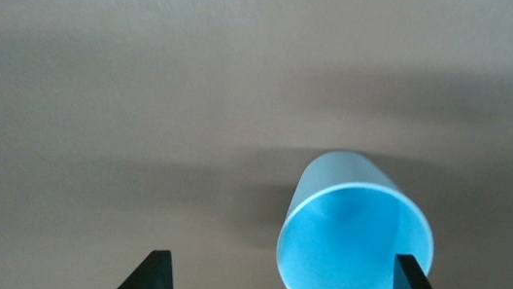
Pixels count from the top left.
Q1. In a straight line, how far is the blue cup from the fingertips? A rough figure will do. Tell me briefly.
A1. Distance from the claw tips to the blue cup is estimated at 4 in.

